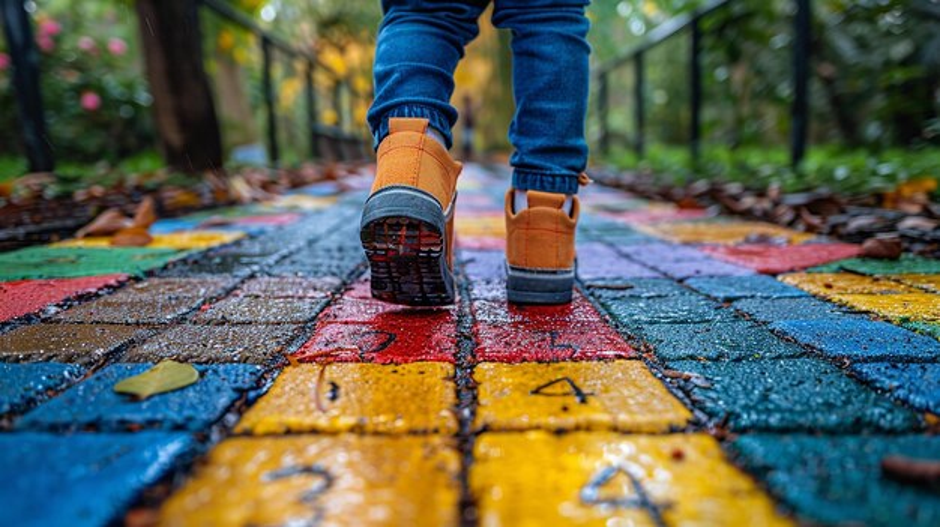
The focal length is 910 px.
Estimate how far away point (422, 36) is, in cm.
82.5
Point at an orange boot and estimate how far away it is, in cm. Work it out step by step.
Position in the image: (412, 218)
Edge pixels: (410, 304), (412, 119)
Size in the image = sqrt((412 - 410)^2 + (304 - 119)^2) = 185 px
Actual size: about 15.6 cm
Distance = focal length * actual size / size in the image = 910 * 15.6 / 185 = 76.7 cm
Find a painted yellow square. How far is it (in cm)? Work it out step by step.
Position in the image: (358, 400)
Edge pixels: (245, 413), (455, 394)
Size in the image = sqrt((455 - 245)^2 + (413 - 394)^2) = 211 px
Actual size: about 14.2 cm
Distance = focal length * actual size / size in the image = 910 * 14.2 / 211 = 61.2 cm
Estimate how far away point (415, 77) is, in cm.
81.1
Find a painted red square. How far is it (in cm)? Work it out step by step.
Position in the image: (385, 338)
Edge pixels: (301, 347), (455, 334)
Size in the image = sqrt((455 - 301)^2 + (347 - 334)^2) = 155 px
Actual size: about 12.7 cm
Distance = focal length * actual size / size in the image = 910 * 12.7 / 155 = 74.6 cm
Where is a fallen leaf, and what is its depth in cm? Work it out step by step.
Position in the image: (158, 380)
Edge pixels: (114, 391), (197, 371)
Size in the image = sqrt((197 - 114)^2 + (391 - 371)^2) = 85 px
Actual size: about 5.9 cm
Distance = focal length * actual size / size in the image = 910 * 5.9 / 85 = 63.2 cm
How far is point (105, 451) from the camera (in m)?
0.535
